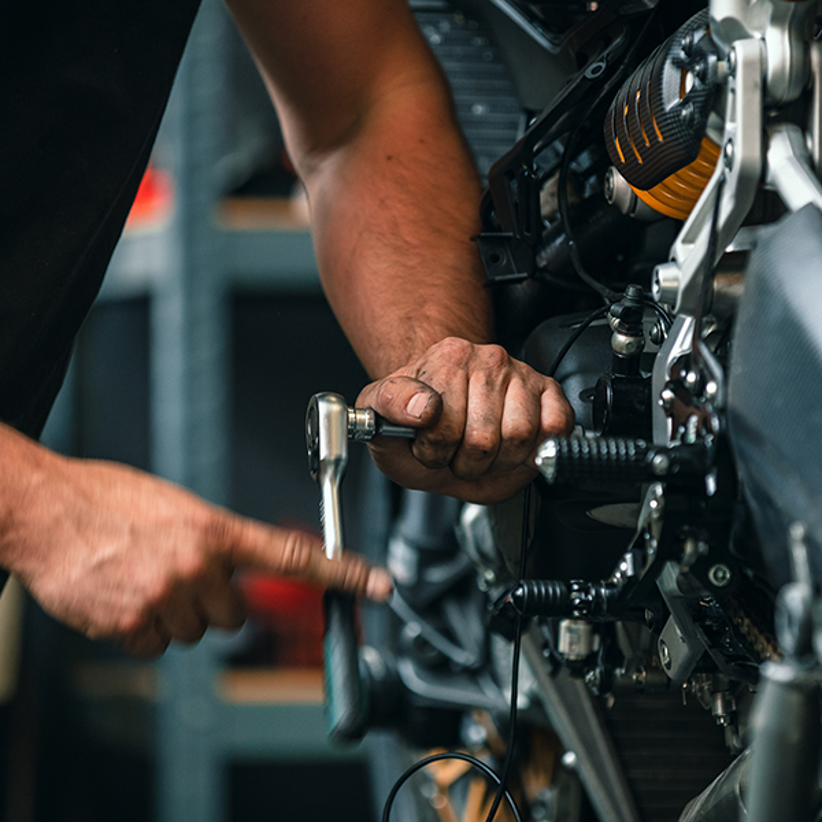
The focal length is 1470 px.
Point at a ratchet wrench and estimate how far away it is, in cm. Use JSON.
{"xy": [339, 604], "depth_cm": 78.6}
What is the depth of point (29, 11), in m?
1.00
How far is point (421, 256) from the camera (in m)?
1.05
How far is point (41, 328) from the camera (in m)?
1.02
